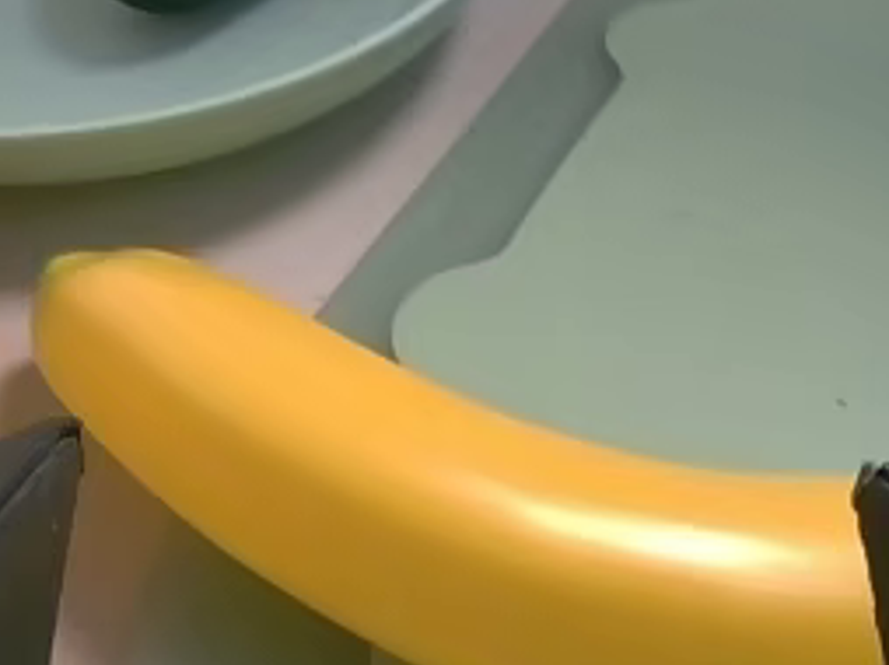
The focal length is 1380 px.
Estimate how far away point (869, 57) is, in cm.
28.5
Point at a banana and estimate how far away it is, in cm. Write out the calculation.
Pixel: (593, 586)
Opposite edges: (407, 658), (489, 412)
Apparent span = √((489 - 407)² + (658 - 412)²) = 259 px
Real span ≈ 3.5 cm
Distance = focal length · real span / apparent span = 1380 · 3.5 / 259 = 18.6 cm
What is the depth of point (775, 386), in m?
0.23
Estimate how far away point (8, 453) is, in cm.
10.9
